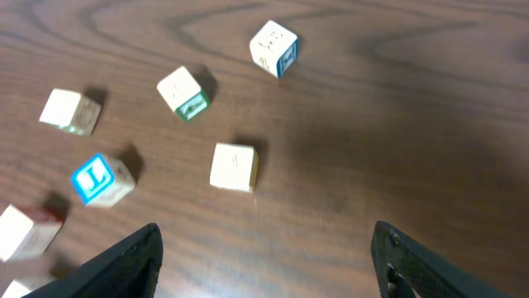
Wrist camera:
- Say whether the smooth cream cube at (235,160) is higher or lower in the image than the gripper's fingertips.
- higher
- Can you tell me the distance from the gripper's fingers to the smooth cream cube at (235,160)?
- 0.116 meters
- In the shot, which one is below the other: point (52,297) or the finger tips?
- point (52,297)
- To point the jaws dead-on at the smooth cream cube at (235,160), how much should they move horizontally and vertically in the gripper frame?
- left by 0.021 meters, down by 0.023 meters
